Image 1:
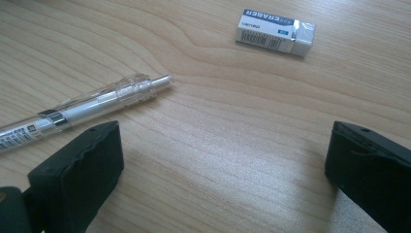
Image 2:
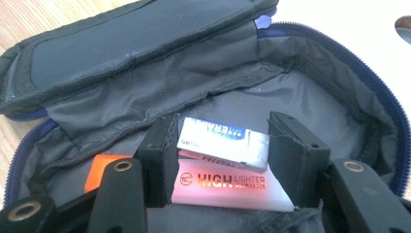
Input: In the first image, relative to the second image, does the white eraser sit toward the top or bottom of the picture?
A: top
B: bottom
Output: A
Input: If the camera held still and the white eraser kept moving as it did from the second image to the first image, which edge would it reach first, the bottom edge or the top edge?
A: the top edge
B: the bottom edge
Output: A
